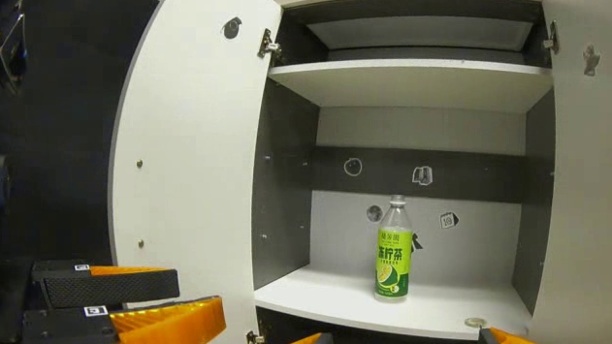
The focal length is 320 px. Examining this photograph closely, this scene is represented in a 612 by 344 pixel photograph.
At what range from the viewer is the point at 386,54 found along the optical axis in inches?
28.02

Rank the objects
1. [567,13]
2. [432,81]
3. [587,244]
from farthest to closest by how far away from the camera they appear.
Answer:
[432,81], [567,13], [587,244]

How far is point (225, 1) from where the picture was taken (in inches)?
15.77

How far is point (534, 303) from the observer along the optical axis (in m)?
0.35

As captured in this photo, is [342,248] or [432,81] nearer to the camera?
[432,81]

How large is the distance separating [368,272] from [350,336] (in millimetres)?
208

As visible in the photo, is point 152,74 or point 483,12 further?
point 483,12

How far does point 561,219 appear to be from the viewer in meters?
0.28

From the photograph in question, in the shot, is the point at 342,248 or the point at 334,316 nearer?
the point at 334,316

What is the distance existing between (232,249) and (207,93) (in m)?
0.26

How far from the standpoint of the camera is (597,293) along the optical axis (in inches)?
6.42

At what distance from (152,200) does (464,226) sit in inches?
22.72

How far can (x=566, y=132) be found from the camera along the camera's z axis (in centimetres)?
28.3

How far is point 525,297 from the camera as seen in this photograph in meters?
0.41

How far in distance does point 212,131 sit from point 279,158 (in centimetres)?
20.4

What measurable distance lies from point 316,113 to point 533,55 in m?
0.51

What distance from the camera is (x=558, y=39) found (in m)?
0.29

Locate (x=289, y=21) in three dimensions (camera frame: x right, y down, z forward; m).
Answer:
(-0.057, -0.349, 0.578)

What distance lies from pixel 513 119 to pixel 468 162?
0.16 m

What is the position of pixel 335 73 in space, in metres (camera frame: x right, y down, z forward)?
(0.042, -0.197, 0.523)

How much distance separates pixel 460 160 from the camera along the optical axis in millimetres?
601

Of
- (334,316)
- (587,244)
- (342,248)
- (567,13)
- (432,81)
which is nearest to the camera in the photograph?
(587,244)

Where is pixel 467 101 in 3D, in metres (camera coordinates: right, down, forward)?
(0.318, -0.172, 0.555)
